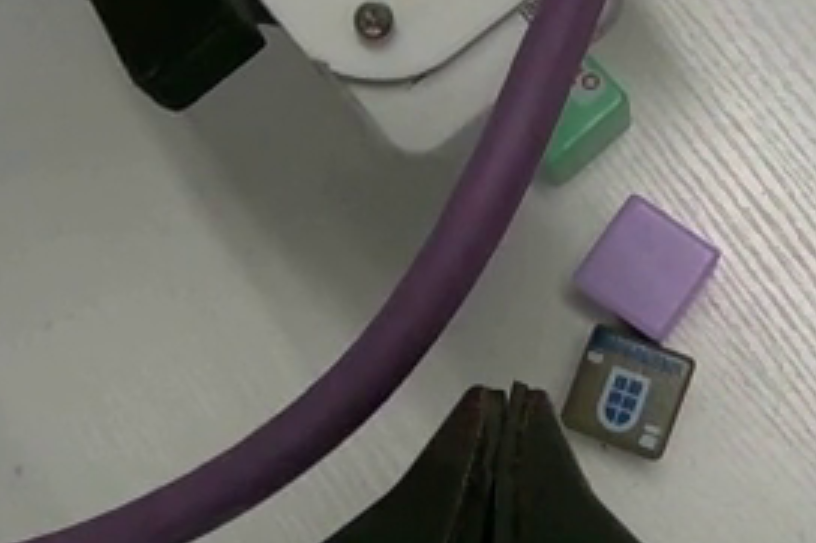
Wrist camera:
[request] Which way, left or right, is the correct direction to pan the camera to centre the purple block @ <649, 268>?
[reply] right
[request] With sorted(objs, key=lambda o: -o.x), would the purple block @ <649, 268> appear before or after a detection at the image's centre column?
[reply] before
